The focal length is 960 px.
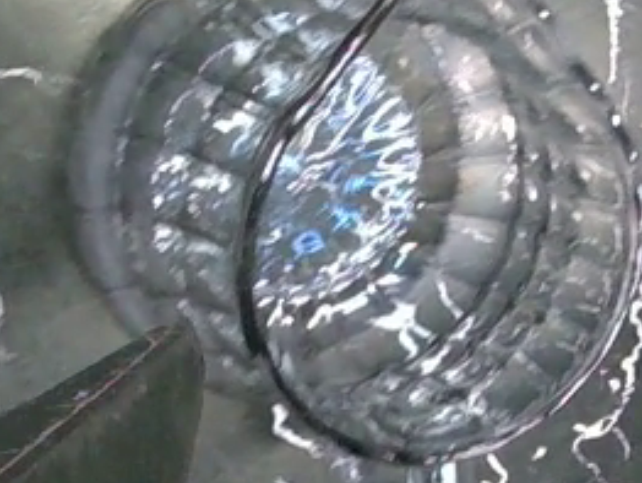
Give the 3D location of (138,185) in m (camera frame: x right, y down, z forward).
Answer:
(-0.042, -0.013, 0.234)

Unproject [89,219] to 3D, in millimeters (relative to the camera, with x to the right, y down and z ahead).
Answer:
(-53, -5, 233)

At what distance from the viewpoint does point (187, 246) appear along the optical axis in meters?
0.24

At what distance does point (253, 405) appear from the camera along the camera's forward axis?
25.8cm

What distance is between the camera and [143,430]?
12.5 cm

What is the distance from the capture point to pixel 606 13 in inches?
10.45

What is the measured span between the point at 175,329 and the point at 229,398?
114 millimetres

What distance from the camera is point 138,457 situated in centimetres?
12.3

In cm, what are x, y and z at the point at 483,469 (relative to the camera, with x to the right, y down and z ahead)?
(4.9, 6.8, 28.6)

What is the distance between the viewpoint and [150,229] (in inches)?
9.35

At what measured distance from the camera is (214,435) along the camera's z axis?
256 mm

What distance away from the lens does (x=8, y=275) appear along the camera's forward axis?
23.1 centimetres

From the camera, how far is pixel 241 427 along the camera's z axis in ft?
0.85
